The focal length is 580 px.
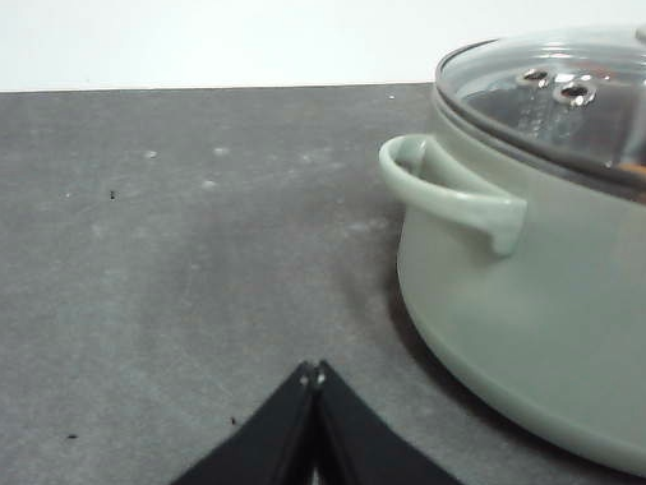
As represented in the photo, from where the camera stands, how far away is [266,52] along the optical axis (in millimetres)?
737

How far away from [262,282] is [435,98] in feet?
0.546

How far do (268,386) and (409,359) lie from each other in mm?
80

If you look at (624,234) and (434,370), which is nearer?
(624,234)

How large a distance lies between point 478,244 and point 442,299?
44 millimetres

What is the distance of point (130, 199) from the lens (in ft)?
1.531

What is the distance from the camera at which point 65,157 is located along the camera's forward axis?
0.532 m

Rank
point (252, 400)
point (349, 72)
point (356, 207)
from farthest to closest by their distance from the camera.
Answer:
point (349, 72) → point (356, 207) → point (252, 400)

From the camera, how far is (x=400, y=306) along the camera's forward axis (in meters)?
0.361

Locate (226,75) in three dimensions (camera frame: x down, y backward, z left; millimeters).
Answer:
(-211, -741, 122)

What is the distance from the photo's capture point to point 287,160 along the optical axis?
55.1 centimetres

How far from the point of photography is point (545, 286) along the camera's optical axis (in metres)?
0.226

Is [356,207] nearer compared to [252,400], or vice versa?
[252,400]

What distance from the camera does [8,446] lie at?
256 millimetres

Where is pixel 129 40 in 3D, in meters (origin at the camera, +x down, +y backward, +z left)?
(-0.241, -0.699, 0.230)

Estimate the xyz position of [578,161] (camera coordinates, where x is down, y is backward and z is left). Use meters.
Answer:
(-0.028, -0.207, -0.090)

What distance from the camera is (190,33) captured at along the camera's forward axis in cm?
70.8

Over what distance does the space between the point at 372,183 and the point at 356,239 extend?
0.332 ft

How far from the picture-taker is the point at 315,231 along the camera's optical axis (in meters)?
0.437

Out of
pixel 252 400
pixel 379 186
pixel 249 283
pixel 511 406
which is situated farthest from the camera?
pixel 379 186

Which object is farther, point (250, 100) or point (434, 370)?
point (250, 100)

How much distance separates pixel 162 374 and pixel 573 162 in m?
0.218

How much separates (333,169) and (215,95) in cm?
25.3
